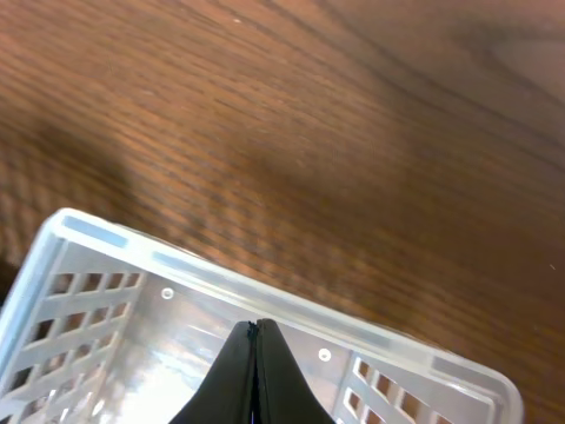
Would the spot at (366,349) be farther from the viewpoint than the spot at (233,229)? (yes/no) no
Who's farther from the camera here, the spot at (293,57) or the spot at (297,310)? Answer in a sentence. Between the spot at (293,57) and the spot at (297,310), the greater distance from the camera belongs to the spot at (293,57).
Where along the depth axis is the spot at (478,103), counting from the camera in meters? Roughly is fine. Answer in a sentence. From the lens, the spot at (478,103) is about 0.21 m away.
How far is the spot at (233,229) located from the spot at (160,265) in meters? Roughly is fine. Answer in a sentence. The segment joining the spot at (233,229) and the spot at (160,265) has a length of 0.09 m.
If I'm looking through this camera, how far away is the spot at (160,265) in meters? Roughly is fine. Answer in a sentence. The spot at (160,265) is at a depth of 0.09 m.
